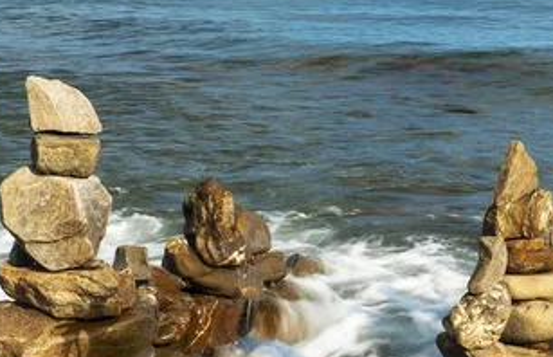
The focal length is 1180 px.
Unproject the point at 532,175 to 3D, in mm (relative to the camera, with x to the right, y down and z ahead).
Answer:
(2230, -27, 10189)

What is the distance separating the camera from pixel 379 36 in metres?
49.3

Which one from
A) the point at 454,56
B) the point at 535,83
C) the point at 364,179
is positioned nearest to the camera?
the point at 364,179

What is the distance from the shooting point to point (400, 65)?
129 ft

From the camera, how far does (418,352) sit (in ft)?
41.5

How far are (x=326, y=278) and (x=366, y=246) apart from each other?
6.33ft

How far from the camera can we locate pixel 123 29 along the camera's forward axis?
5342 centimetres

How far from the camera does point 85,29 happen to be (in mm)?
53427

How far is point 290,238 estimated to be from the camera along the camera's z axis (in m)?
17.5

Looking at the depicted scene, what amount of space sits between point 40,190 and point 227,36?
1529 inches

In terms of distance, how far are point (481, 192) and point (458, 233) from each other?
120 inches

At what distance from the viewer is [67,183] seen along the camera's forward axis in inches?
430

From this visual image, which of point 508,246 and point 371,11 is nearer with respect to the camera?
point 508,246

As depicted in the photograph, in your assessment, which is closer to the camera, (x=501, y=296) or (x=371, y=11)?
(x=501, y=296)

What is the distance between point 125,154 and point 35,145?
43.0ft

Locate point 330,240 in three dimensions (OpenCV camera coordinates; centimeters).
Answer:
(79, 91, 1731)

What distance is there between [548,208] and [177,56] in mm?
32764

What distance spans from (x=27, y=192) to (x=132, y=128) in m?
16.1

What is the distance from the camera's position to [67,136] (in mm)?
10897

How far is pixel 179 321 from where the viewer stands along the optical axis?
479 inches

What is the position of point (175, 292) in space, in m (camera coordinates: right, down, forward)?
(-1.06, 1.21, 12.51)

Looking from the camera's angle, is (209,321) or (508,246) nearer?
(508,246)

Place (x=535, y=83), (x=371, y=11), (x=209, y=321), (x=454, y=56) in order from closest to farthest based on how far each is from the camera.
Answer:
(x=209, y=321) → (x=535, y=83) → (x=454, y=56) → (x=371, y=11)
